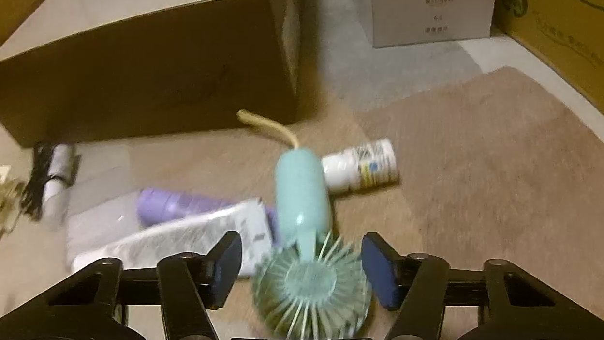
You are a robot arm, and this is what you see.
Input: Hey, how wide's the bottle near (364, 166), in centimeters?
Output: Roughly 2.8 cm.
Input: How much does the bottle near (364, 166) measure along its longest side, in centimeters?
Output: I'd guess 4.7 cm.
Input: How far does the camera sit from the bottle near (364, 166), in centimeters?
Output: 22.8 cm or so.
